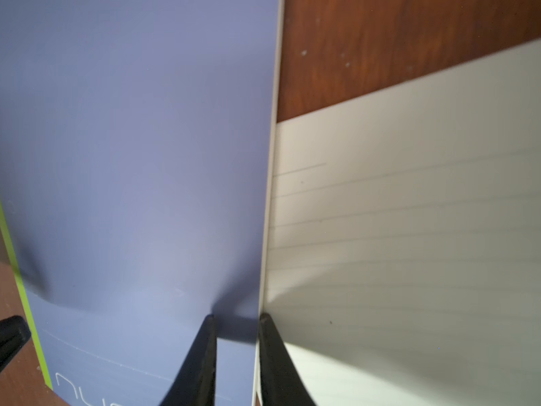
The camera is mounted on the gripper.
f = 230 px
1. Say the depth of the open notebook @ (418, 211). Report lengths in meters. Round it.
0.07
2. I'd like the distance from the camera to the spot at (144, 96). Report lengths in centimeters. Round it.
8
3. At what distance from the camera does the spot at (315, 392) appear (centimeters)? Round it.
10
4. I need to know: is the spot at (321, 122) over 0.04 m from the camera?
yes
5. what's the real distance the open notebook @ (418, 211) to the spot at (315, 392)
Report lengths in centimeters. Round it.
8
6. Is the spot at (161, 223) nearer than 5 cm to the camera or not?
no
